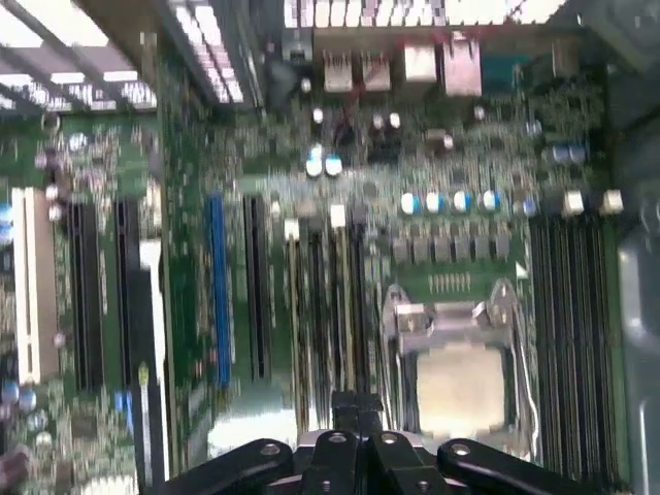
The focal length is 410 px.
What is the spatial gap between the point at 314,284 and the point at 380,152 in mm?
74

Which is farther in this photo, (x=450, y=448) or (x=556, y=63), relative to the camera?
(x=556, y=63)

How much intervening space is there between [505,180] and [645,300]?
9.2 centimetres

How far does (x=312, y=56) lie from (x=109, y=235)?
129 millimetres

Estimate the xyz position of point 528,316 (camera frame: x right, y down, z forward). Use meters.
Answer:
(0.103, 0.032, 0.210)

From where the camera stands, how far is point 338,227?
19.0 cm

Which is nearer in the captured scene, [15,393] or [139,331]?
[139,331]

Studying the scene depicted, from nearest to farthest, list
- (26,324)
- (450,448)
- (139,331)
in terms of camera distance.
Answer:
(450,448) < (139,331) < (26,324)

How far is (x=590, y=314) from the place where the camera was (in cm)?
21.1

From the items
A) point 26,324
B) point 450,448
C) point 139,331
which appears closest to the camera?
point 450,448

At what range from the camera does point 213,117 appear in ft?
0.663

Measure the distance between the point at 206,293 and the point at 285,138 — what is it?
8.6cm

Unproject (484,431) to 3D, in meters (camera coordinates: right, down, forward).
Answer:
(0.077, 0.088, 0.200)

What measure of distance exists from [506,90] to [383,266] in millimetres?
113

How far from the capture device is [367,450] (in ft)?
0.393

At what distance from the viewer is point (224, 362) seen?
0.635ft

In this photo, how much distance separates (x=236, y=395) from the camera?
200 mm

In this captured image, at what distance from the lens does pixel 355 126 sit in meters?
0.204

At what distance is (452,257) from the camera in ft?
0.676

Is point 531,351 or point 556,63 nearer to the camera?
point 556,63

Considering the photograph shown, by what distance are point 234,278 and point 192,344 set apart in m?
0.055

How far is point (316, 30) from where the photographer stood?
17.0 cm

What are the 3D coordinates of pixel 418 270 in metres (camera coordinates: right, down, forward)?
(0.045, 0.009, 0.206)
